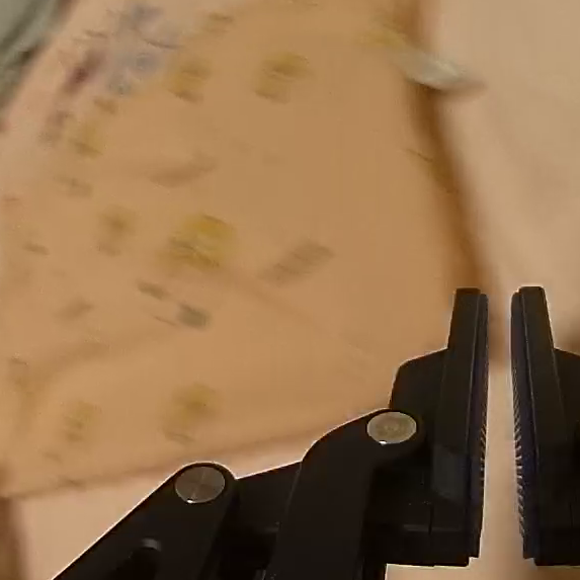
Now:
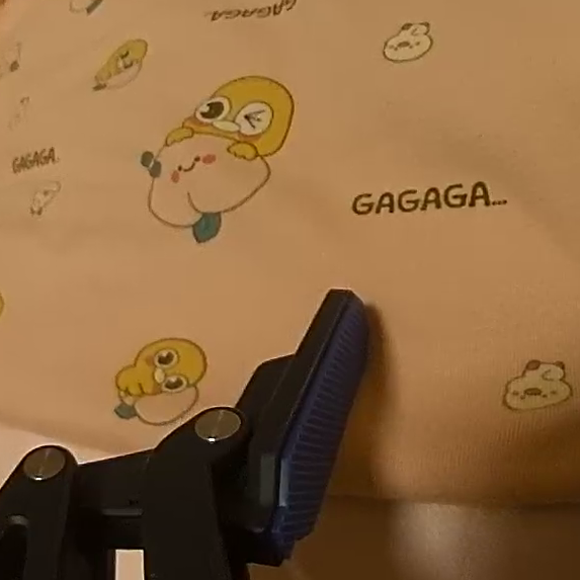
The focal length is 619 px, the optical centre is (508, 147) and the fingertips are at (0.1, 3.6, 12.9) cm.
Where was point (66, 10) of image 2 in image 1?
[61, 196]
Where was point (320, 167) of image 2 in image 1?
[252, 261]
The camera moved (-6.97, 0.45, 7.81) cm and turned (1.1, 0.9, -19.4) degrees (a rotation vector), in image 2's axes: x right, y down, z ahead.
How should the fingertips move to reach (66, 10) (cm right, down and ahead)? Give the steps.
Match in image 1: (61, 196)
Lens distortion: significant, but it mostly cancels in the depth
Corrected for the turn = (61, 196) rotated by (-1.1, -0.9, 19.4) degrees = (54, 54)
Disparity in y = 54 - 10 = 44 px
Pixels from centre = 54 - 147 = -93 px
Depth = (focal length * move down - pixels from centre * move ahead) / disparity = (619 * 0.45 - (-93) * 7.81) / 44 = (278.55 - (-726.33)) / 44 = 1004.88 / 44 = 22.8 cm
Right of the camera ≈ -20.4 cm
Down from the camera ≈ -6.3 cm
Offset = (right, down, depth) - fingertips = (-20.4, -6.3, 22.8) - (0.1, 3.6, 12.9) = (-20.5, -9.9, 9.9) cm
Between the fingers? no
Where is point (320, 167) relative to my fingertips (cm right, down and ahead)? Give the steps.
Match in image 1: (252, 261)
Lens distortion: too large to triangulate
Estimated depth ≈ 14.6 cm
Right of the camera ≈ -4.6 cm
Down from the camera ≈ 0.5 cm
Offset = (right, down, depth) - fingertips = (-4.6, 0.5, 14.6) - (0.1, 3.6, 12.9) = (-4.7, -3.1, 1.7) cm
Between the fingers? no
